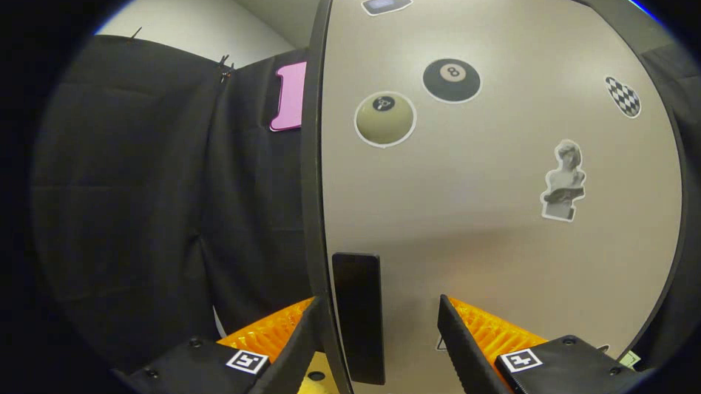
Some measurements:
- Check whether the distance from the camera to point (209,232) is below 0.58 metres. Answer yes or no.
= No.
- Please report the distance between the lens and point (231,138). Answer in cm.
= 74.2
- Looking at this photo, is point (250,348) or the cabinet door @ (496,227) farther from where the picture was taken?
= cabinet door @ (496,227)
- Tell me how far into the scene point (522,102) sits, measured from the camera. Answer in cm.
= 12.7
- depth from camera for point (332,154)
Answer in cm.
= 17.6
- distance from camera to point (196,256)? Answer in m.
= 0.735
